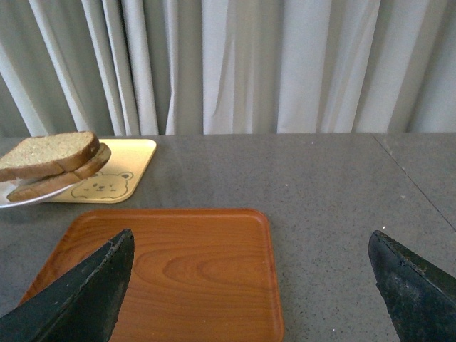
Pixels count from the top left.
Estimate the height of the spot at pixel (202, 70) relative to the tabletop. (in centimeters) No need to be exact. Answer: 16 centimetres
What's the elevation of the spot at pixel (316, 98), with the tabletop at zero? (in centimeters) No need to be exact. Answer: 10 centimetres
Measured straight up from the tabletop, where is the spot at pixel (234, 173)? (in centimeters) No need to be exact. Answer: 0 centimetres
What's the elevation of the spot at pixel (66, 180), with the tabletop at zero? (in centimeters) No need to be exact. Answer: 8 centimetres
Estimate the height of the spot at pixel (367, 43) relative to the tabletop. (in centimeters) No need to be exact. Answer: 21 centimetres
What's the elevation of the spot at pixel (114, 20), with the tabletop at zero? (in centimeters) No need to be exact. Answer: 26 centimetres
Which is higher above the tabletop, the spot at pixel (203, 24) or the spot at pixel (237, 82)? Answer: The spot at pixel (203, 24)
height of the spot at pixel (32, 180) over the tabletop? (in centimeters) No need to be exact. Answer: 7 centimetres
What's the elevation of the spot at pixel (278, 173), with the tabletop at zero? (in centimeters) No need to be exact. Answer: 0 centimetres
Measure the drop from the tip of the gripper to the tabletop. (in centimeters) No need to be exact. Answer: 24 centimetres
